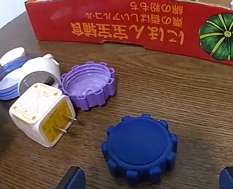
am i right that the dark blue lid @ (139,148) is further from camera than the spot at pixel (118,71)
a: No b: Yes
a

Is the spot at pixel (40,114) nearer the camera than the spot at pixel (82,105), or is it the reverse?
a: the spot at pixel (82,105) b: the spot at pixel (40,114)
b

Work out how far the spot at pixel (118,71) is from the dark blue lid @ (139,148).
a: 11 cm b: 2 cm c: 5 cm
a

